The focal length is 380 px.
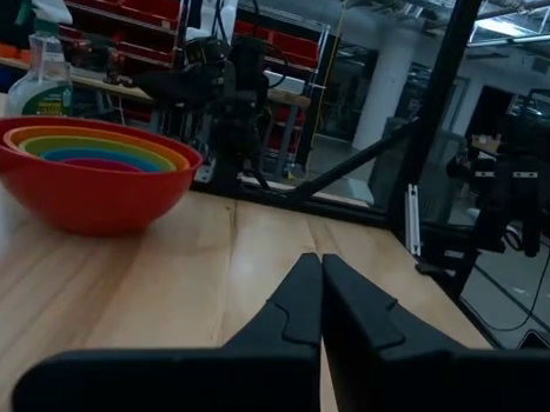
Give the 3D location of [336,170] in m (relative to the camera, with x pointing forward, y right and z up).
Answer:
(0.777, 0.126, 0.073)

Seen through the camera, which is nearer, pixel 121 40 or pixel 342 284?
pixel 342 284

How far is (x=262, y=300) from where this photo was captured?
450mm

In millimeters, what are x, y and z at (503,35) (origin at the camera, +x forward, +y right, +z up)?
(4687, 2916, 2172)

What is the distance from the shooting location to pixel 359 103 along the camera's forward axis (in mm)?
5288

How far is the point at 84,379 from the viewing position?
0.036m

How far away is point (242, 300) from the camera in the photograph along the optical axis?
441 millimetres

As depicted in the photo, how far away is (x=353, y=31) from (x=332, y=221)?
16.297 ft

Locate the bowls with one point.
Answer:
(91, 168)

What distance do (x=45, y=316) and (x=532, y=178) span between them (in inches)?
32.91

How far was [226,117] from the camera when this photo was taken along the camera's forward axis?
673 millimetres

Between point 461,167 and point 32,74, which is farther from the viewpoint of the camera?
point 461,167

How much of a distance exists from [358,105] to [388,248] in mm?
4916

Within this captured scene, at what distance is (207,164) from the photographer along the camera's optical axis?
0.760 m

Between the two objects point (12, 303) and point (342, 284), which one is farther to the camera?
point (12, 303)

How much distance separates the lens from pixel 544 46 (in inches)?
180.54

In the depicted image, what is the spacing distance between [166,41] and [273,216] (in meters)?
3.449

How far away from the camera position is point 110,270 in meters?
0.440
